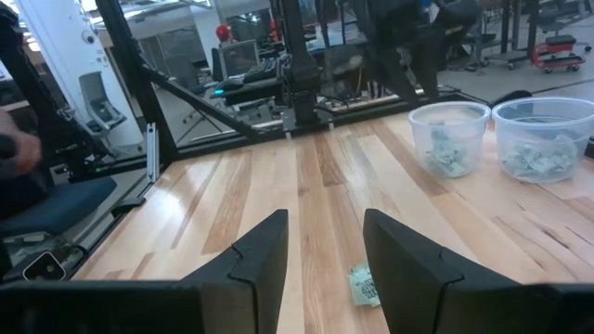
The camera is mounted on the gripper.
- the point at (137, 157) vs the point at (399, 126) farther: point at (137, 157)
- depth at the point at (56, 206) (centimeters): 148.1
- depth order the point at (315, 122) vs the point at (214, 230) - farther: point at (315, 122)
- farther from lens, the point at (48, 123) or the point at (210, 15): point at (210, 15)
